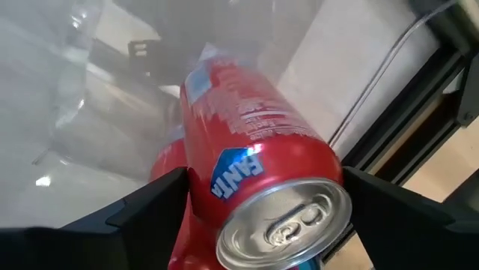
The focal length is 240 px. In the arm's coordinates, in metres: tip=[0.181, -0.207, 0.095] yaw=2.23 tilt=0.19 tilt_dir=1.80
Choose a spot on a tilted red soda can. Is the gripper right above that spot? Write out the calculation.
Tilted red soda can: pixel (254, 151)
Spot straight below the gripper: (267, 176)
Offset right in the image ~ -0.010 m
Offset up in the image ~ 0.024 m
Image right, in the arm's axes = (cos(yaw), sin(yaw)) = (cos(2.23), sin(2.23)) = (-0.612, 0.790)
Image up, in the arm's axes = (-sin(yaw), cos(yaw)) = (-0.790, -0.612)
Move = offset right * image right + offset up * image up = -0.010 * (-0.612, 0.790) + 0.024 * (-0.790, -0.612) = (-0.013, -0.023) m
Goal = tip + move = (0.181, -0.207) + (-0.013, -0.023) = (0.168, -0.230) m
Distance to move = sqrt((-0.013)**2 + (-0.023)**2) = 0.026 m
Lined up (within 0.02 m)? 0.026 >= 0.02, so no
